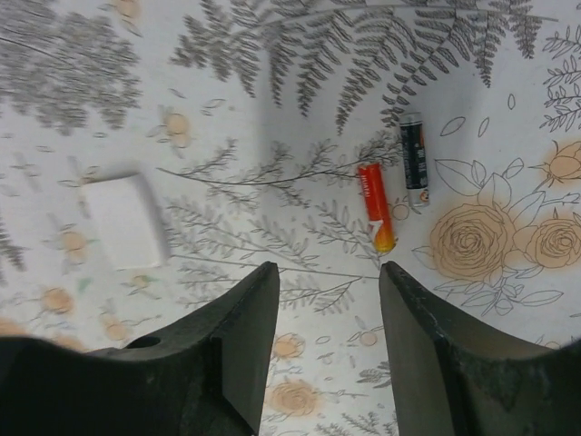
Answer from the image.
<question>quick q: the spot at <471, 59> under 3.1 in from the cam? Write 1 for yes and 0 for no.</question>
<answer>0</answer>
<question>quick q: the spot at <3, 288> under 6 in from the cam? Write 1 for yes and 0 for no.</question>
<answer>0</answer>
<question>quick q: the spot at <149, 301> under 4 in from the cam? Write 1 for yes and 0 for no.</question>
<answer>0</answer>
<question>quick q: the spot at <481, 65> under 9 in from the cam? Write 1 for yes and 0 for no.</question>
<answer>1</answer>
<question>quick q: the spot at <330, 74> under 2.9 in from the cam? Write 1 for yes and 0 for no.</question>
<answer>0</answer>
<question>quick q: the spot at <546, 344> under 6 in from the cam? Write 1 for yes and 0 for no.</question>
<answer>0</answer>
